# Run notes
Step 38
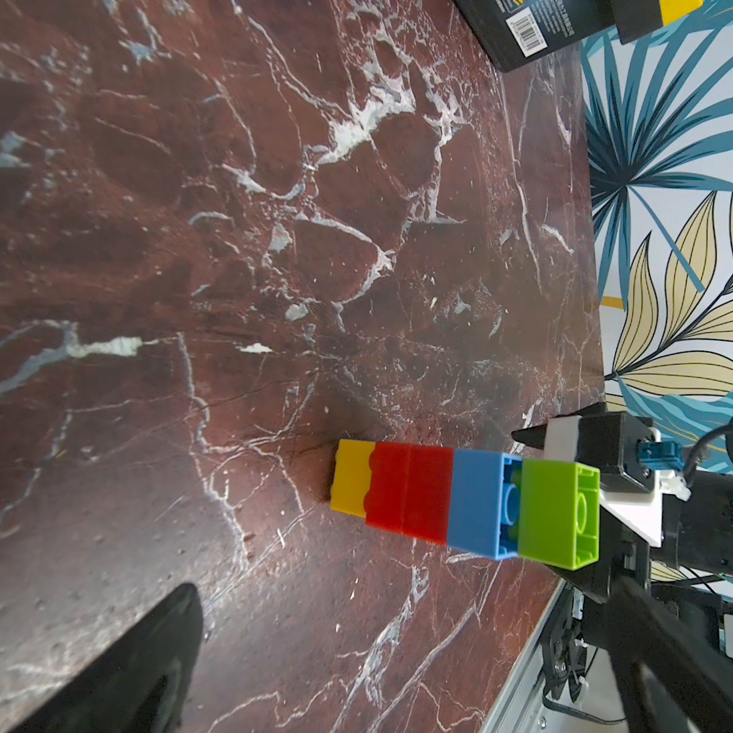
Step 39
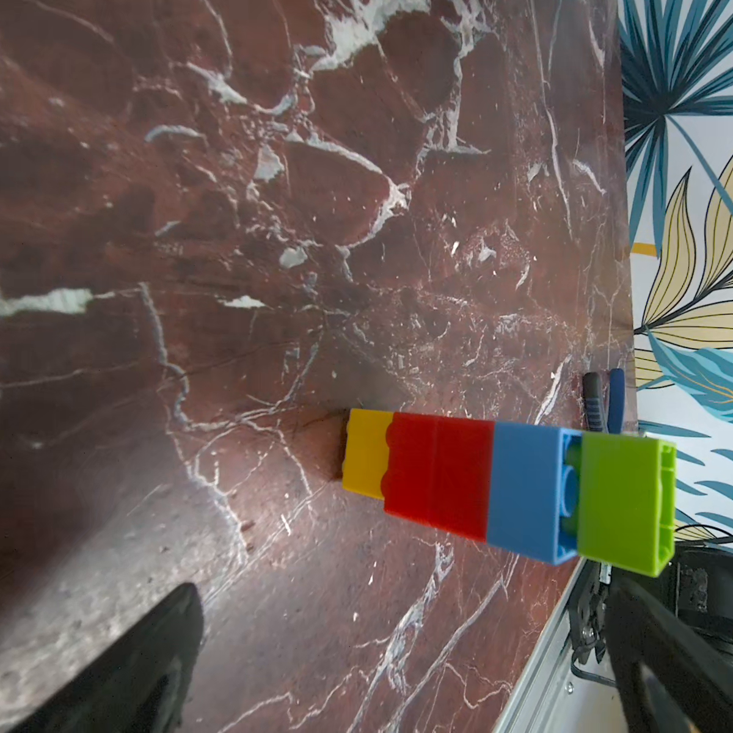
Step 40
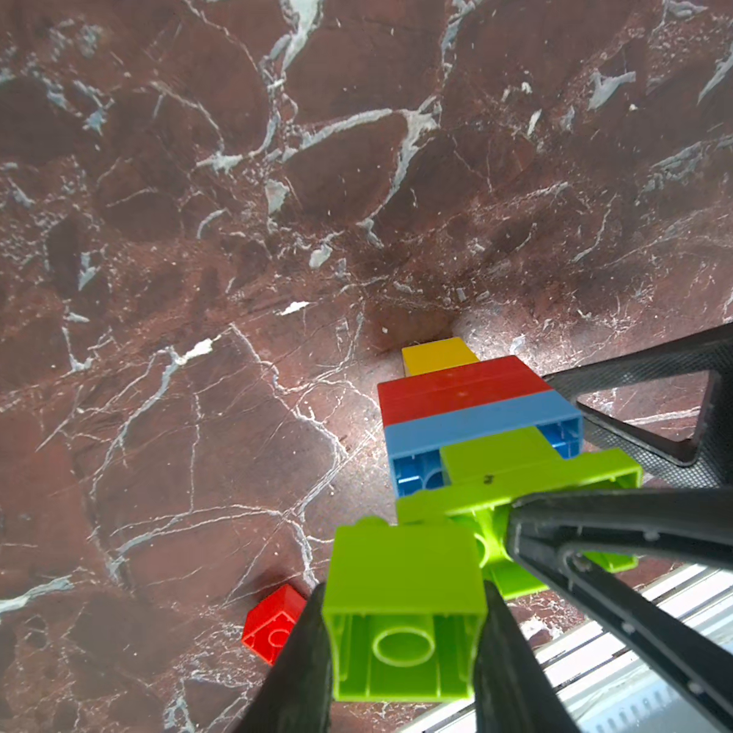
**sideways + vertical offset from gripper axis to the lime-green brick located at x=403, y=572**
left 0.0 cm, up 1.5 cm

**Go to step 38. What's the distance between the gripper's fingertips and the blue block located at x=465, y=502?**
5.1 cm

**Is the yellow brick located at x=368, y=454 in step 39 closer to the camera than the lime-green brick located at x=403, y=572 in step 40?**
no

